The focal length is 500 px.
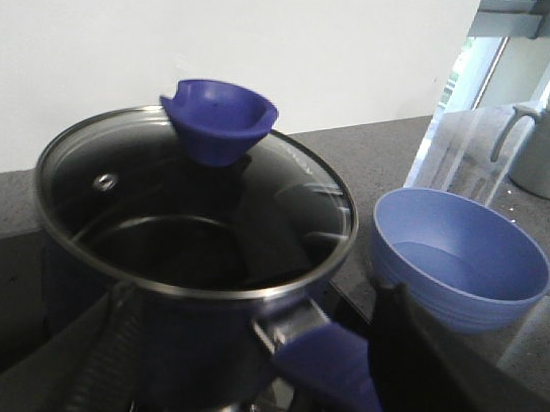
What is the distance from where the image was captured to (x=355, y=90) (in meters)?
0.70

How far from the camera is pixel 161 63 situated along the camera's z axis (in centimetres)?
49.4

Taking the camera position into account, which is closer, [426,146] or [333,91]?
[333,91]

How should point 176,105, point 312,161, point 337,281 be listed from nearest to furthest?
1. point 176,105
2. point 312,161
3. point 337,281

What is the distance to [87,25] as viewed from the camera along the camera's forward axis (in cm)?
43.1

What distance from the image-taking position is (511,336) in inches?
17.62

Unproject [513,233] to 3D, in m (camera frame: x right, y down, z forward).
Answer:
(0.216, 0.025, 0.465)

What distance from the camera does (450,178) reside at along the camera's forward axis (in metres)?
0.67

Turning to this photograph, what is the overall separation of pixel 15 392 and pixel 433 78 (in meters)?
0.80

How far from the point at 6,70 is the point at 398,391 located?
43.2 centimetres

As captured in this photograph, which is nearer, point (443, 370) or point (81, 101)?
point (443, 370)

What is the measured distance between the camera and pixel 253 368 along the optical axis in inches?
9.76

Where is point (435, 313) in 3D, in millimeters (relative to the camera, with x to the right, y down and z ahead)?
(120, 80, 385)

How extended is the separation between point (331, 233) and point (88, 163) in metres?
0.14

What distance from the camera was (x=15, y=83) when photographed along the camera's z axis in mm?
426

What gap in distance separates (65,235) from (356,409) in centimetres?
13.9

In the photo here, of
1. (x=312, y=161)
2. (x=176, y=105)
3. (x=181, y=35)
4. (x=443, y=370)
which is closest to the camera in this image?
(x=443, y=370)

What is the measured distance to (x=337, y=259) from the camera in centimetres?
24.2

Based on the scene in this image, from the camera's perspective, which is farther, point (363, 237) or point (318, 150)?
point (318, 150)

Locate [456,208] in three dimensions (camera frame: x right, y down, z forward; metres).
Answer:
(0.177, 0.002, 0.495)

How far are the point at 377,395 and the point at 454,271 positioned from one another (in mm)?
399

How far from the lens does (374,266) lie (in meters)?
0.44
